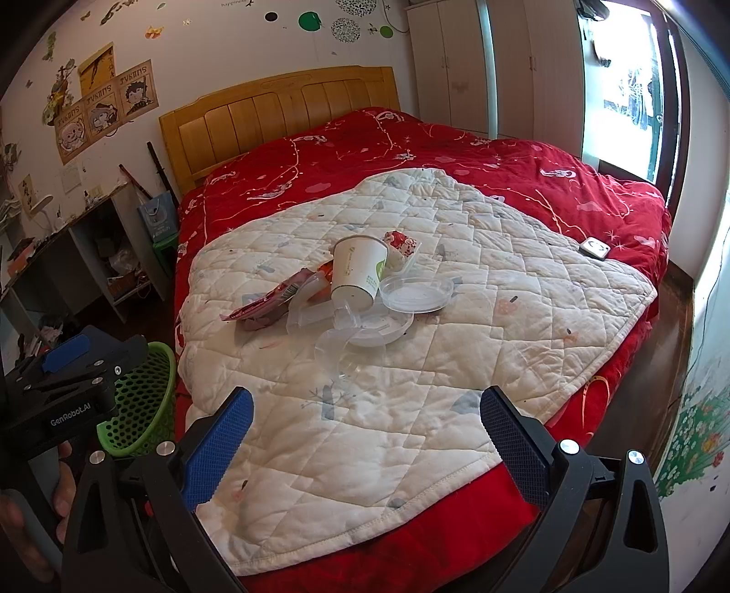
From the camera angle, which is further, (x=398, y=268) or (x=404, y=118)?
(x=404, y=118)

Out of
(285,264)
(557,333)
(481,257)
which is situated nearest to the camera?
(557,333)

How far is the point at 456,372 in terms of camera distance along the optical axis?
27.0 cm

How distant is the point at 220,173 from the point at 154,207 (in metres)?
0.525

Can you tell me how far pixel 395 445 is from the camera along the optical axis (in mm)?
214

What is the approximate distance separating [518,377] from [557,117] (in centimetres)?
184.9

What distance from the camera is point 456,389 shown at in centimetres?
25.7

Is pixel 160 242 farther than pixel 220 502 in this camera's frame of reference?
Yes

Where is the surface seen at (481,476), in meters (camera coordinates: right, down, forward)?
(0.090, 0.128, 0.176)

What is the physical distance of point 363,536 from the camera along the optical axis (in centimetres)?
14.7

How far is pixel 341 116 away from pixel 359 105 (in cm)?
22.2

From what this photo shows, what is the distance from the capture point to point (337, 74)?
1503mm

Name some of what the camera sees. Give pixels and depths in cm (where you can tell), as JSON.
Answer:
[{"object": "tipped white paper cup", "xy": [361, 272], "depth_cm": 32.8}, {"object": "red snack wrapper", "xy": [269, 301], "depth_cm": 32.4}, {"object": "red cover", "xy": [411, 137], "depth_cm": 137.9}, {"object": "green mesh basket", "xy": [142, 402]}]

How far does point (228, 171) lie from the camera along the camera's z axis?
1333 mm

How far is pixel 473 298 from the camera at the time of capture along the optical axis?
13.07 inches

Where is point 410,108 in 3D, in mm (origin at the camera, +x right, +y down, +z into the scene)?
(414, -1783, 1994)

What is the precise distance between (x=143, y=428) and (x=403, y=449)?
2.176ft

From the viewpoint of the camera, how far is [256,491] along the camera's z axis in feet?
0.620
